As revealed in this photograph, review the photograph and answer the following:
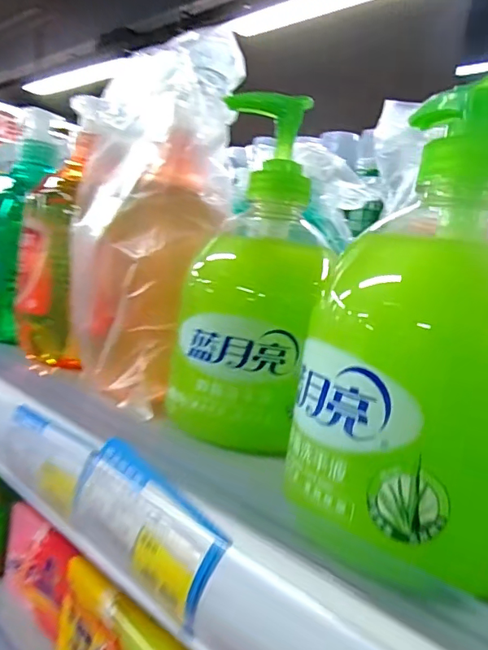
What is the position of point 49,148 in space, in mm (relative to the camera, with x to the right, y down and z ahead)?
(-151, -137, 389)

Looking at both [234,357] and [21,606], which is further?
[21,606]

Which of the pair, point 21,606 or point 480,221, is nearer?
point 480,221

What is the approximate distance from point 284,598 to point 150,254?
0.169m

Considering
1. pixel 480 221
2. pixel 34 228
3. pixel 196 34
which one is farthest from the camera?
pixel 34 228

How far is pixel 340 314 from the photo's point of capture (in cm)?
15.3

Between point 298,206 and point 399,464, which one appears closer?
point 399,464

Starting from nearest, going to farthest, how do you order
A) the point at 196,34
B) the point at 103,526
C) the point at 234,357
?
the point at 103,526, the point at 234,357, the point at 196,34

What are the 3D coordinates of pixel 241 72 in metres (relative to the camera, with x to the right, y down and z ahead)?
(-0.001, -0.144, 0.288)

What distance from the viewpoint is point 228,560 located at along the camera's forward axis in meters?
0.156

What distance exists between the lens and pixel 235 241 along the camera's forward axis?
0.235 metres

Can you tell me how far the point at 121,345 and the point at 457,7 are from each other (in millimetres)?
2108

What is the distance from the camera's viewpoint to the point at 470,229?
6.29 inches

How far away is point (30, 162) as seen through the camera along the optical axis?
0.375m

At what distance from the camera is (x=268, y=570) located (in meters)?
0.150

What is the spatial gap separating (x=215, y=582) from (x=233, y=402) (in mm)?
76

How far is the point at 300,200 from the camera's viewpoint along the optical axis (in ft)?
0.802

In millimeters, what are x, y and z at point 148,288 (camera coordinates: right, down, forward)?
(-49, -19, 257)

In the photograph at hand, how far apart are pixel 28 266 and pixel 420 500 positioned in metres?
0.269

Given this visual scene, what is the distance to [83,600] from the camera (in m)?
0.316

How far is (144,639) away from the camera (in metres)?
0.271

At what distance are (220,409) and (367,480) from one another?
0.300 ft

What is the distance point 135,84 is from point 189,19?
6.795 feet
